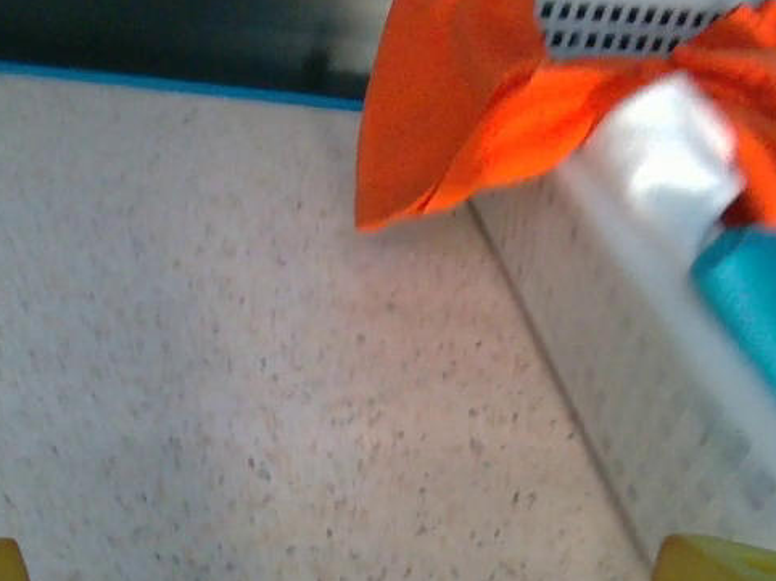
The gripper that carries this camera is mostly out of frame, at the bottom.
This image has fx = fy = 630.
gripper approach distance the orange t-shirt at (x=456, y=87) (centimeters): 19.4
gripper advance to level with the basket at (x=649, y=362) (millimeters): 88
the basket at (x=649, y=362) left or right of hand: right
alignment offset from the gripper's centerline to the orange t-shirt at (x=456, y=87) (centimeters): right: 4.7 / up: 5.1
